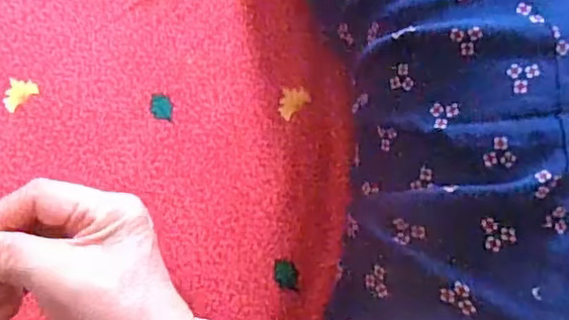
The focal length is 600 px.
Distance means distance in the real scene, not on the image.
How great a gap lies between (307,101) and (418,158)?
14.1 cm

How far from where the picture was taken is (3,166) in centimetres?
42.9

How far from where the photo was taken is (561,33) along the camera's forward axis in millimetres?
306

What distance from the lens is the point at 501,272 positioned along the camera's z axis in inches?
12.29

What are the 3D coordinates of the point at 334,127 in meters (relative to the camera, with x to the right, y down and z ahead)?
(0.036, -0.025, 0.452)

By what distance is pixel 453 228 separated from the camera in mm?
317

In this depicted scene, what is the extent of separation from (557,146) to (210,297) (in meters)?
0.250

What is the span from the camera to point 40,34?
1.455 feet

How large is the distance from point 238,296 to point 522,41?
25.2 centimetres

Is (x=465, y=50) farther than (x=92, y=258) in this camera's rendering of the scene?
Yes

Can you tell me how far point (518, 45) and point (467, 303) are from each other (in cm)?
13.4

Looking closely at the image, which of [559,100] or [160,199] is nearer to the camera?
[559,100]

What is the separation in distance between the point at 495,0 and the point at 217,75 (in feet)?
0.683

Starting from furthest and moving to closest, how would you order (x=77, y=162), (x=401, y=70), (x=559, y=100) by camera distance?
(x=77, y=162) > (x=401, y=70) > (x=559, y=100)

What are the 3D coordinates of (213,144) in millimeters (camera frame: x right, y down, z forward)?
(-53, -12, 440)

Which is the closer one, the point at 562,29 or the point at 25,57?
the point at 562,29

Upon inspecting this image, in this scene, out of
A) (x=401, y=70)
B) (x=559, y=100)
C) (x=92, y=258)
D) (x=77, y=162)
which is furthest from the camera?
(x=77, y=162)

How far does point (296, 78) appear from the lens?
454 mm

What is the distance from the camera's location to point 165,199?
43.4cm

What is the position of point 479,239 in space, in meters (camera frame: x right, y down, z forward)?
(0.098, 0.039, 0.314)

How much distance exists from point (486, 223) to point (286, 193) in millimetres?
162

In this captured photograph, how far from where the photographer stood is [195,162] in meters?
0.438

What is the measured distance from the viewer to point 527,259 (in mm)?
309
